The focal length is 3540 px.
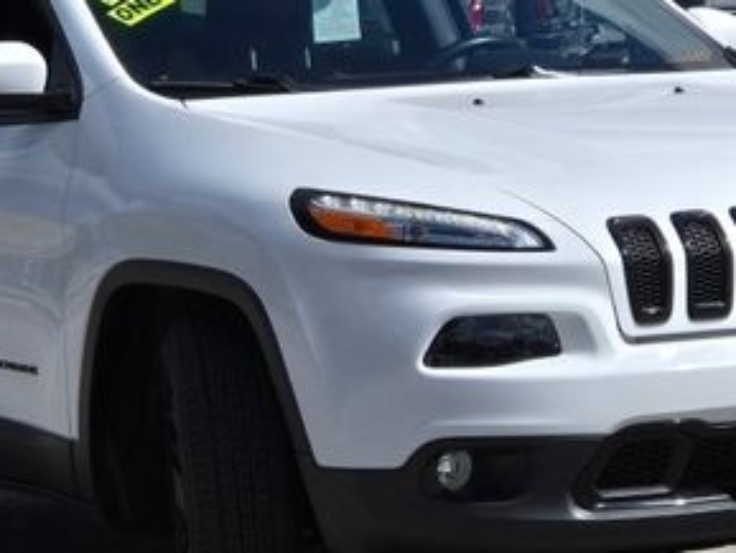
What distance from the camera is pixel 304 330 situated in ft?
22.7

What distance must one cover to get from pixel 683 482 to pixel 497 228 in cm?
64

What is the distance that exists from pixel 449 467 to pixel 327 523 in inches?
10.6

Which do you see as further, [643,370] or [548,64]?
[548,64]

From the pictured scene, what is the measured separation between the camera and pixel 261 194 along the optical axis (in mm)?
7059

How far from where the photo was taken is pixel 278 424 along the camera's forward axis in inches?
280

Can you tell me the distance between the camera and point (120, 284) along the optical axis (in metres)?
7.41

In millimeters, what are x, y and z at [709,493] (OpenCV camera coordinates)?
(672, 426, 6993)

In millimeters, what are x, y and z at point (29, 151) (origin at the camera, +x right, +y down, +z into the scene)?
(-749, -276, 7816)

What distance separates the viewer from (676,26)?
8.56m

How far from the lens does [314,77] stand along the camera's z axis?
25.6 ft

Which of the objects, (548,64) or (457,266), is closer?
(457,266)

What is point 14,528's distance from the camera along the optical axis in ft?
31.6

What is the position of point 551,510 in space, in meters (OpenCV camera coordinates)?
(0.36, 0.45, 6.90)

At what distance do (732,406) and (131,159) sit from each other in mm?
1434

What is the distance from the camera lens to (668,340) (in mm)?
6857

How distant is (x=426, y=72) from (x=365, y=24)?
22 centimetres

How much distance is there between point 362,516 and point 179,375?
512 millimetres

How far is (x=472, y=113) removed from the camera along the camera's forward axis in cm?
748

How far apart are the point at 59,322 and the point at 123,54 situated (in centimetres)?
61
